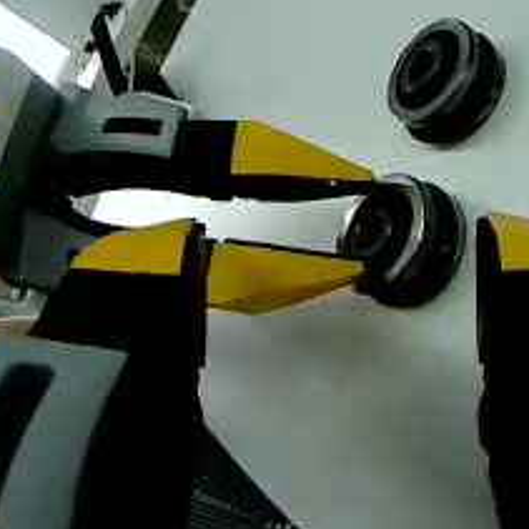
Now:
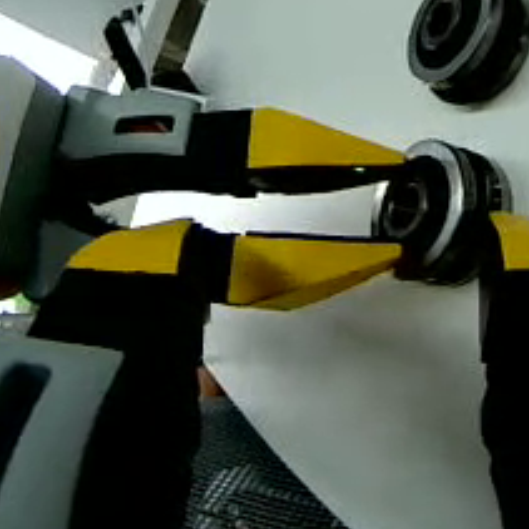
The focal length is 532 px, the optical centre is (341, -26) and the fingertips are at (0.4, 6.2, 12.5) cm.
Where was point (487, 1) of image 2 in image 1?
[465, 54]
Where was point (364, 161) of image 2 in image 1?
[337, 176]
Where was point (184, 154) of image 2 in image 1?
[169, 157]
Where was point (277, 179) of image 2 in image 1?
[254, 187]
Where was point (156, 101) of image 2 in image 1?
[146, 105]
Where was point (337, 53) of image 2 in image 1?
[316, 78]
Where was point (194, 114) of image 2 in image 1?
[181, 120]
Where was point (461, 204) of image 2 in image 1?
[421, 232]
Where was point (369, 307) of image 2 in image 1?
[328, 319]
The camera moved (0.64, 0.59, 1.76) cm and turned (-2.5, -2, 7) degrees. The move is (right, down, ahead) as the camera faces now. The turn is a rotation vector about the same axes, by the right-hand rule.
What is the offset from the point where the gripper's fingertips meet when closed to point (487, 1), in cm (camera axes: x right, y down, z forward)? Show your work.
In image 1: (465, 54)
Lens distortion: too large to triangulate
Depth ≈ 15.2 cm
Right of the camera = (x - centre x) · depth / focal length = (487 - 341) · 15.2 / 532 = 4.2 cm
Down from the camera = (y - centre y) · depth / focal length = (1 - (-26)) · 15.2 / 532 = 0.8 cm
From the fingertips = (right, down, depth) - fingertips = (4.2, 0.8, 15.2) - (0.4, 6.2, 12.5) = (3.8, -5.4, 2.7) cm
Would closing now pinch that exact spot? no
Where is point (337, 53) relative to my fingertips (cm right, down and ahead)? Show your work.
In image 1: (316, 78)
Lens distortion: small
Without the rotation = (316, 78) rotated by (2.5, 2, -7) degrees = (346, 55)
Parallax in x = 346 - 337 = 9 px, too small to triangulate
Depth ≈ 28.2 cm
Right of the camera = (x - centre x) · depth / focal length = (337 - 341) · 28.2 / 532 = -0.2 cm
Down from the camera = (y - centre y) · depth / focal length = (53 - (-26)) · 28.2 / 532 = 4.2 cm
From the fingertips = (right, down, depth) - fingertips = (-0.2, 4.2, 28.2) - (0.4, 6.2, 12.5) = (-0.6, -2.0, 15.7) cm
Would closing now pinch that exact spot? no
